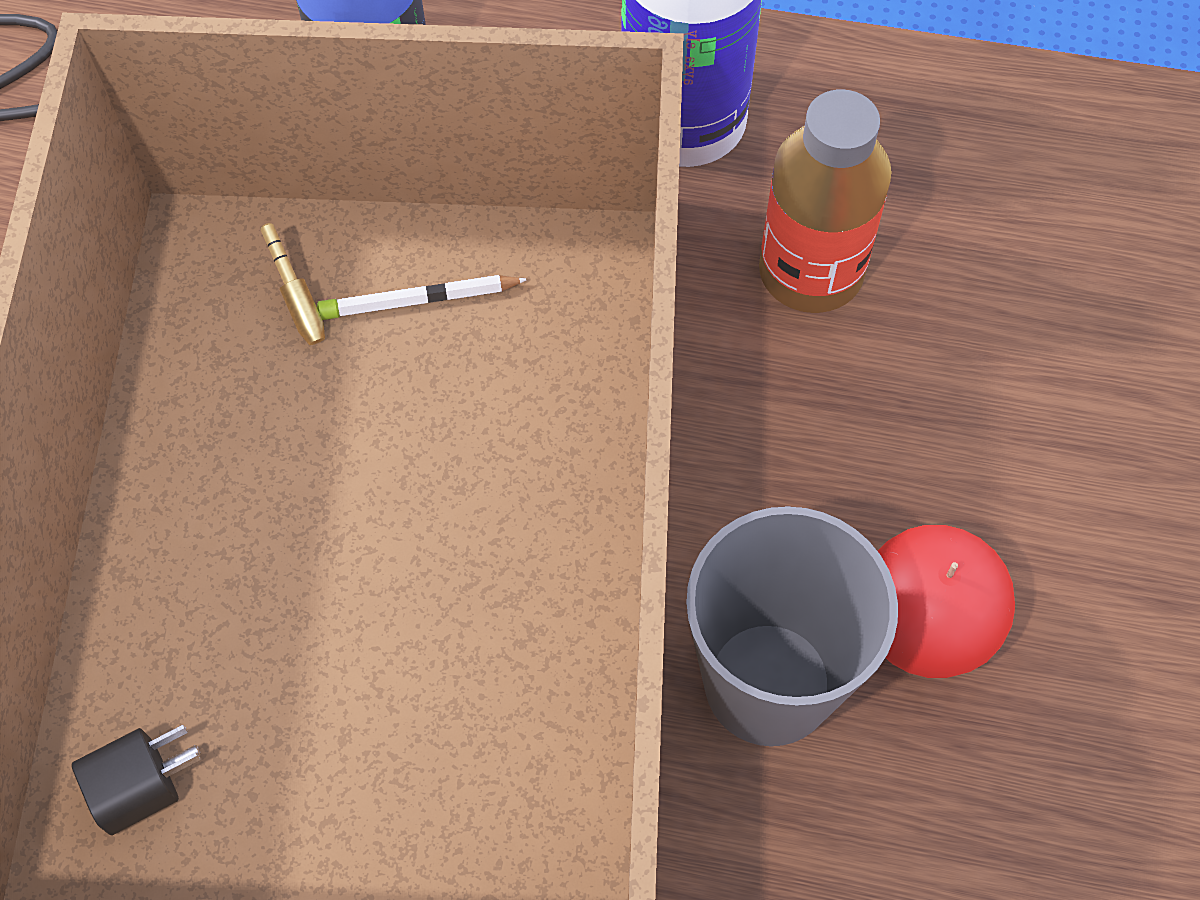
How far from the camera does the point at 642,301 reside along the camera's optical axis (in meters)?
0.736

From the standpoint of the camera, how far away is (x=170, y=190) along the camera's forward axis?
0.762 meters

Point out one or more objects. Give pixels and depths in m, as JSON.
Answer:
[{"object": "cup", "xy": [787, 620], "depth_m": 0.658}, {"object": "charger", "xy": [130, 778], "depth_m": 0.612}]

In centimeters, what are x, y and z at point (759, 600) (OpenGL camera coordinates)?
(6.5, -6.1, -64.5)

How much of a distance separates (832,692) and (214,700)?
25.9cm

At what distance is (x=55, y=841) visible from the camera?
0.628 meters

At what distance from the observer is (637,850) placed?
509 millimetres

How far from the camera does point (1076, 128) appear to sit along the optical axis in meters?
0.782

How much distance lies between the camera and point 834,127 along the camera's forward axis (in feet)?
2.116

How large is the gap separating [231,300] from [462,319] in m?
0.109

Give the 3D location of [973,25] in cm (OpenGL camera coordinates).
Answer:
(39.6, 45.0, -167.9)

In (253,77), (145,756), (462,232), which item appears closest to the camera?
(145,756)

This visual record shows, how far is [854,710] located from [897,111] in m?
0.309

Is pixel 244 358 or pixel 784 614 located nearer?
pixel 784 614

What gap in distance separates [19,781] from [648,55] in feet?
1.274

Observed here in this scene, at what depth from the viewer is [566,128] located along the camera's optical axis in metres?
0.704

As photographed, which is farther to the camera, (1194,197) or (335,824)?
(1194,197)

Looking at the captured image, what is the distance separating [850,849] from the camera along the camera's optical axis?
2.060 feet
